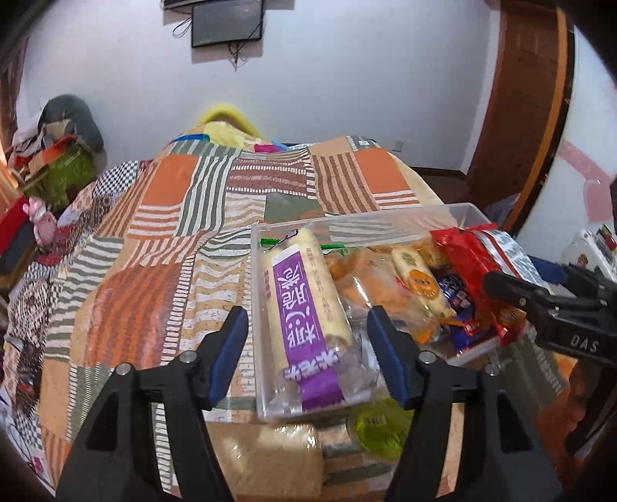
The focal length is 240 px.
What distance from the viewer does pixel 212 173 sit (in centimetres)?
49.5

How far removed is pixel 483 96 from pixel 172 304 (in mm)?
2455

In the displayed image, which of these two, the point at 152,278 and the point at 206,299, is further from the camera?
the point at 152,278

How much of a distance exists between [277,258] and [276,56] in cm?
140.3

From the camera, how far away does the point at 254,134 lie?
132.3 centimetres

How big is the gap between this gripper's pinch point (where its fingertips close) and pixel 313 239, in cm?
5.4

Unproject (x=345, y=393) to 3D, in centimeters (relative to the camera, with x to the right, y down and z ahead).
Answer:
(1.7, 6.8, 9.8)

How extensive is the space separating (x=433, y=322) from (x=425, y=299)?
2.2 cm

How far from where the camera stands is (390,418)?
11.4 centimetres

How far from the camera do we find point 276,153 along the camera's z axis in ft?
2.105

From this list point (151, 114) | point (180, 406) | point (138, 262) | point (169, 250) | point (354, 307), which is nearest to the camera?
point (180, 406)

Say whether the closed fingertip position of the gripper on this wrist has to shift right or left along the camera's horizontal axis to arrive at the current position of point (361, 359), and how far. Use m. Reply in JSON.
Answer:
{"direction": "right", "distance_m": 0.026}

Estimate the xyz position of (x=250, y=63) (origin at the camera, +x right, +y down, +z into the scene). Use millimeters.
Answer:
(-331, -1053, 1003)

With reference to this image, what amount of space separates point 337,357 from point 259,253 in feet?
0.366

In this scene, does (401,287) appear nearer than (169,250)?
Yes

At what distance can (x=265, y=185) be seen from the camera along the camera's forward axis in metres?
0.484

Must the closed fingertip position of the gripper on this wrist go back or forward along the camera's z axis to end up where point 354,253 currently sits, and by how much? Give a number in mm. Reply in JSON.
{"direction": "forward", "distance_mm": 34}

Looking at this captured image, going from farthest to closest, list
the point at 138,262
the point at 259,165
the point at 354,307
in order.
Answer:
the point at 259,165
the point at 138,262
the point at 354,307

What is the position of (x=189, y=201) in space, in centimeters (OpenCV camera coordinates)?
(-25.7, -10.4, 45.8)

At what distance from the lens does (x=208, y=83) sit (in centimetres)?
101.9

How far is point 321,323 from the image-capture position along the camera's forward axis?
0.116 meters

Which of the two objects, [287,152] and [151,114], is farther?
[151,114]

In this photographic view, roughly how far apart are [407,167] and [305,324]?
1.826 ft

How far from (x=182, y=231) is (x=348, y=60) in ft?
4.596

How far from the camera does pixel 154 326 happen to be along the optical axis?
212 millimetres

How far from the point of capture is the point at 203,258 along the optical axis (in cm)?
28.8

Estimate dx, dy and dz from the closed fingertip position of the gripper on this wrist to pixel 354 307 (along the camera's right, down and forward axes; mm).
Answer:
(28, 0, 9)
